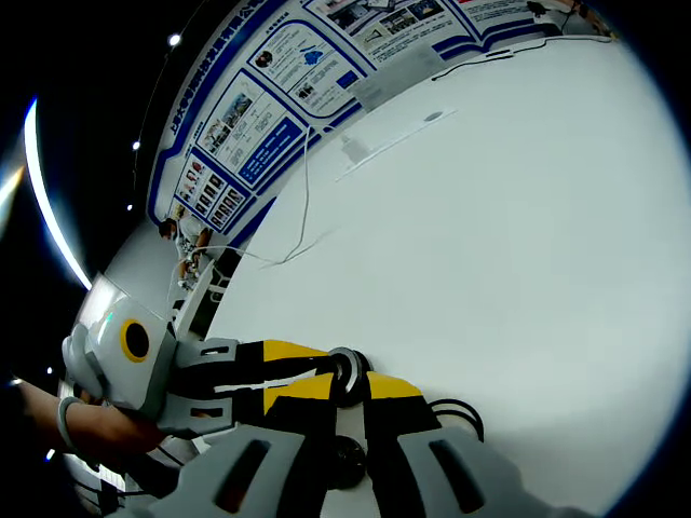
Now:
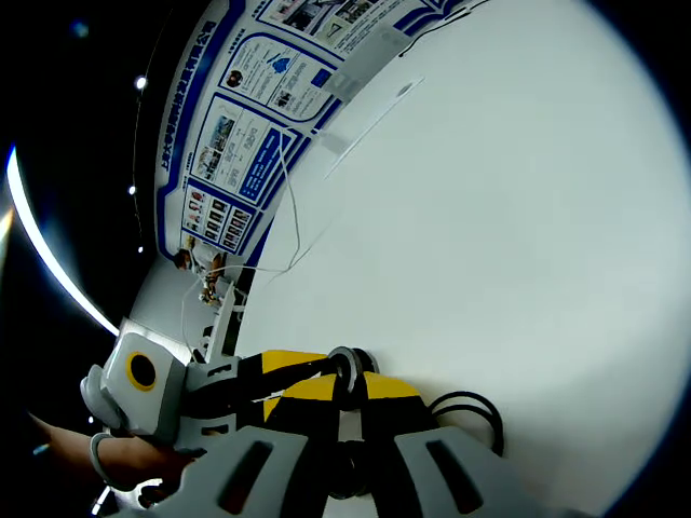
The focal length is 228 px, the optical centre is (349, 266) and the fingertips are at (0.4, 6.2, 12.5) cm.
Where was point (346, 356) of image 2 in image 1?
[346, 356]
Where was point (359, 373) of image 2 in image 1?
[361, 373]
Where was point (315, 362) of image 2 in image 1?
[316, 358]
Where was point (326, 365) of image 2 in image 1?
[325, 363]
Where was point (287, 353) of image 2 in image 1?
[290, 345]
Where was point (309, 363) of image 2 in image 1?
[310, 358]
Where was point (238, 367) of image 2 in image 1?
[236, 351]
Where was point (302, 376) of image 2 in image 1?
[301, 369]
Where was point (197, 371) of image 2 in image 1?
[189, 348]
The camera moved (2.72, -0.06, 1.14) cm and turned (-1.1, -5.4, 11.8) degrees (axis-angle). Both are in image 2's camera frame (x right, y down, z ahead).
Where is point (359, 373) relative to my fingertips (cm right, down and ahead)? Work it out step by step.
Same point in image 1: (361, 373)
Lens distortion: small
Corrected for the turn = (361, 373) rotated by (1.1, 5.4, -11.8) degrees = (404, 362)
Shift in x = 404 - 359 = 45 px
Pixels from centre = 404 - 349 = 55 px
Depth = (focal length * move right - pixels from centre * move ahead) / shift = (228 * 2.72 - 55 * 1.14) / 45 = (620.16 - 62.7) / 45 = 557.46 / 45 = 12.4 cm
Right of the camera ≈ 0.6 cm
Down from the camera ≈ 6.3 cm
Offset = (right, down, depth) - fingertips = (0.6, 6.3, 12.4) - (0.4, 6.2, 12.5) = (0.2, 0.1, -0.1) cm
Between the fingers? yes
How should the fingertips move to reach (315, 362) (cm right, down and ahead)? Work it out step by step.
Same point in image 1: (316, 358)
Lens distortion: small
Corrected for the turn = (316, 358) rotated by (1.1, 5.4, -11.8) degrees = (356, 355)
Shift in x = 356 - 315 = 41 px
Pixels from centre = 356 - 349 = 7 px
Depth = (focal length * move right - pixels from centre * move ahead) / shift = (228 * 2.72 - 7 * 1.14) / 41 = (620.16 - 7.98) / 41 = 612.18 / 41 = 14.9 cm
Right of the camera ≈ -2.4 cm
Down from the camera ≈ 6.7 cm
Offset = (right, down, depth) - fingertips = (-2.4, 6.7, 14.9) - (0.4, 6.2, 12.5) = (-2.8, 0.5, 2.4) cm
Between the fingers? no
